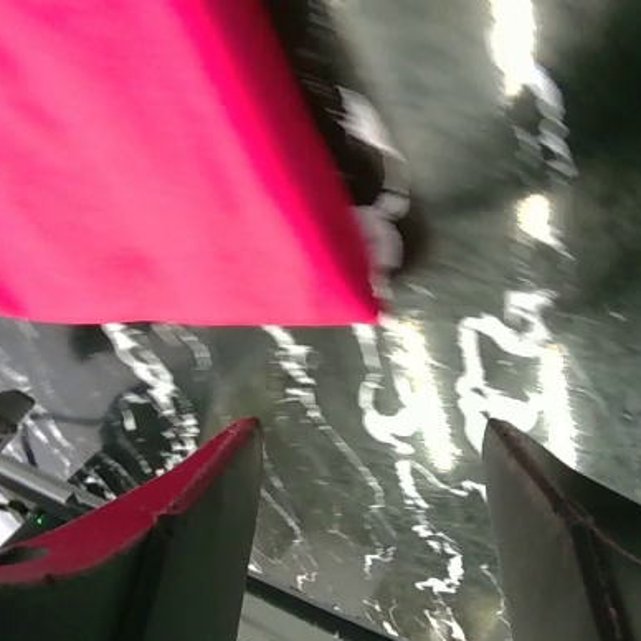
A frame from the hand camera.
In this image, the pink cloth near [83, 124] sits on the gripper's left.
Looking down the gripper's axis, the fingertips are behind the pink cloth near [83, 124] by 7.0 cm.
